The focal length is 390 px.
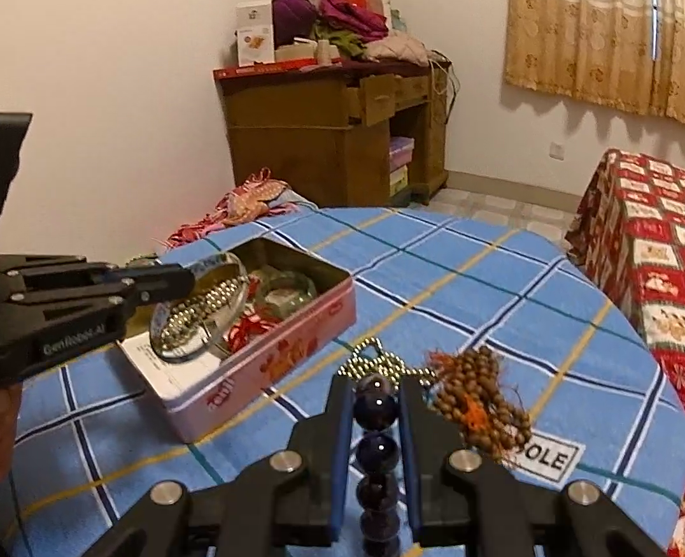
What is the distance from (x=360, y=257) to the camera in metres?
0.450

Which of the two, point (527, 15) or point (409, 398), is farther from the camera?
point (527, 15)

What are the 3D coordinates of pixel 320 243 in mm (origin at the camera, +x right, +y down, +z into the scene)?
(-28, -44, 485)

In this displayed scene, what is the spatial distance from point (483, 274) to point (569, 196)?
1991 millimetres

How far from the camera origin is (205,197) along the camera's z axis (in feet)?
4.891

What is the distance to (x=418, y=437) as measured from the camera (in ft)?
0.270

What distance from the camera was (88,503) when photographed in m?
0.188

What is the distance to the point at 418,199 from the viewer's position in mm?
2151

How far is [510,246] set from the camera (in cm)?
44.0

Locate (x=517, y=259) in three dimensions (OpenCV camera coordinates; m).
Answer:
(0.200, -0.023, 0.415)

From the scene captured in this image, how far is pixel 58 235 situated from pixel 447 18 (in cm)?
213.2

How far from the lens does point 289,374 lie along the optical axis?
0.309 meters

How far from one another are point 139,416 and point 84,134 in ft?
3.610

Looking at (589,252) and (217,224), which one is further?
(217,224)

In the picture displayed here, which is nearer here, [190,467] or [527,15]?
[190,467]

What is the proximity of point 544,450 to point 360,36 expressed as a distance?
1.683 m

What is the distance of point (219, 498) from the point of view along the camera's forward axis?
2.62 inches

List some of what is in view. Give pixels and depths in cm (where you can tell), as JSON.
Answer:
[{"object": "dark purple bead bracelet", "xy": [376, 468]}, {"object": "bangle", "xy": [172, 350]}, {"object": "blue checked tablecloth", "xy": [510, 286], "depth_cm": 37.4}]
